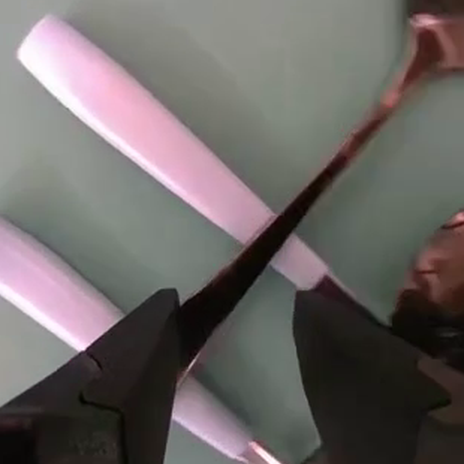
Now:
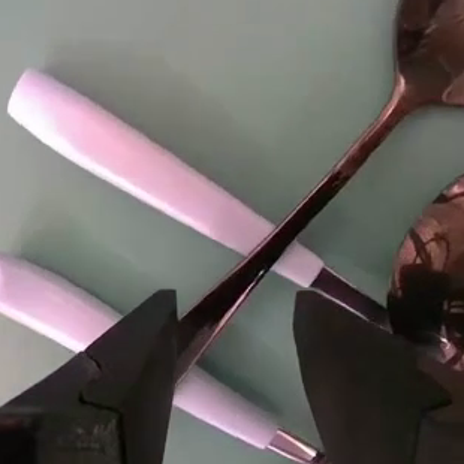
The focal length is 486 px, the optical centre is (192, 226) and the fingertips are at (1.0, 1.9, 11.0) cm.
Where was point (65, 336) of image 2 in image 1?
[38, 309]
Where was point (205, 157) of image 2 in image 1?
[210, 130]
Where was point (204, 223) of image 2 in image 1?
[203, 202]
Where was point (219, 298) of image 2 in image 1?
[215, 293]
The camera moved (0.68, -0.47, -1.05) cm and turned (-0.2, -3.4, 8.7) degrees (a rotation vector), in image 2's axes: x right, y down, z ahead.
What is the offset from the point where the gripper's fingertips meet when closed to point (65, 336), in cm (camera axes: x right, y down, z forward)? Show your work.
Match in image 1: (38, 309)
Lens distortion: small
Without the rotation = (38, 309) rotated by (0.2, 3.4, -8.7) degrees = (83, 326)
Parallax in x = 83 - 65 = 18 px
Pixels from centre = 83 - 192 = -109 px
Depth = (focal length * move right - pixels from centre * move ahead) / parallax = (486 * 0.68 - (-109) * (-1.05)) / 18 = (330.48 - 114.45) / 18 = 216.03 / 18 = 12.0 cm
Right of the camera = (x - centre x) * depth / focal length = (65 - 192) * 12.0 / 486 = -3.1 cm
Down from the camera = (y - centre y) * depth / focal length = (336 - 226) * 12.0 / 486 = 2.7 cm
Offset = (right, down, depth) - fingertips = (-3.1, 2.7, 12.0) - (1.0, 1.9, 11.0) = (-4.1, 0.8, 1.0) cm
Would closing now pinch that exact spot? maybe
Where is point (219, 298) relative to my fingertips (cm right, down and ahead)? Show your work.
Match in image 1: (215, 293)
Lens distortion: small
Without the rotation = (215, 293) rotated by (0.2, 3.4, -8.7) degrees = (254, 285)
Parallax in x = 254 - 219 = 35 px
Pixels from centre = 254 - 192 = 62 px
Depth = (focal length * move right - pixels from centre * move ahead) / parallax = (486 * 0.68 - 62 * (-1.05)) / 35 = (330.48 - (-65.1)) / 35 = 395.58 / 35 = 11.3 cm
Right of the camera = (x - centre x) * depth / focal length = (219 - 192) * 11.3 / 486 = 0.6 cm
Down from the camera = (y - centre y) * depth / focal length = (298 - 226) * 11.3 / 486 = 1.7 cm
Offset = (right, down, depth) - fingertips = (0.6, 1.7, 11.3) - (1.0, 1.9, 11.0) = (-0.4, -0.2, 0.3) cm
Would closing now pinch that exact spot? yes
